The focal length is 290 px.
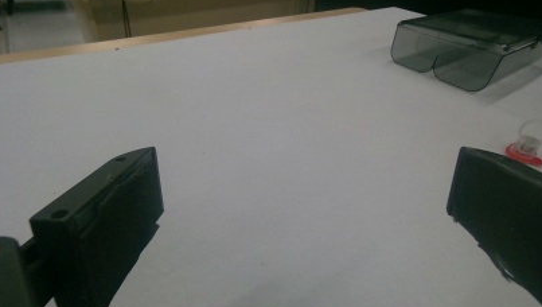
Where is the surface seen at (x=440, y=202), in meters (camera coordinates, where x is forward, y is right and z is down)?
(0.186, 0.109, 0.032)

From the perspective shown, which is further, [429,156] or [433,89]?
[433,89]

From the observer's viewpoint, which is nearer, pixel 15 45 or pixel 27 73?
pixel 27 73

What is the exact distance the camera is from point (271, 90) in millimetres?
301

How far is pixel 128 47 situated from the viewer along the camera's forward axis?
0.379 meters

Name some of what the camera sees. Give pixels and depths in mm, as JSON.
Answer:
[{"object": "box", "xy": [467, 47], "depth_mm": 311}]

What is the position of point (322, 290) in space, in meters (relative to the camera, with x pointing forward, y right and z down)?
(0.137, 0.024, 0.064)

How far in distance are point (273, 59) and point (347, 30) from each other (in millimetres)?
203

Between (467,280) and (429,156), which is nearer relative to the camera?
(467,280)

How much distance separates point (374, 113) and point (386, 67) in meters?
0.131

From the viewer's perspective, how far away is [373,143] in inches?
9.24

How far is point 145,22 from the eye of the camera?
1.406 m

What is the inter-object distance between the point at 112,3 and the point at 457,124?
152.2 cm

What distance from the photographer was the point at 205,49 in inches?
15.34

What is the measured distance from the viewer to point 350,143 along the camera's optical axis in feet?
0.766

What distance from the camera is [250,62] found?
361 millimetres

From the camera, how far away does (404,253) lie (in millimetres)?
155

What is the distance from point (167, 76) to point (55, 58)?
0.142 meters
